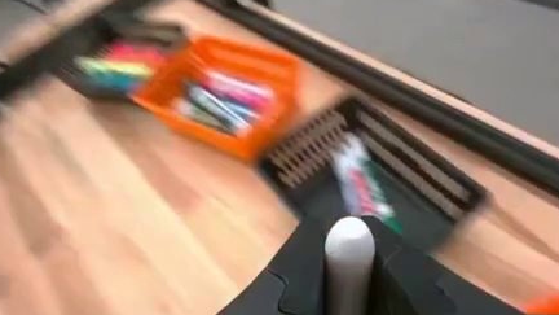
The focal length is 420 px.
> Estimate how far the point at (10, 116) lies from the point at (304, 78) in the physical scene.
41.3 centimeters
> what is distance of the point at (115, 275) to the camera
38.8 centimeters
> Tell me: the point at (441, 205) or the point at (304, 78), which is nearer the camera?
the point at (441, 205)
> Depth estimate for the point at (10, 116), please.
58.9 centimeters
> how far between the point at (236, 176) and the point at (412, 236)
17.9 centimeters
> Give the depth of the point at (236, 176) relative to the camera.
42.0 centimeters
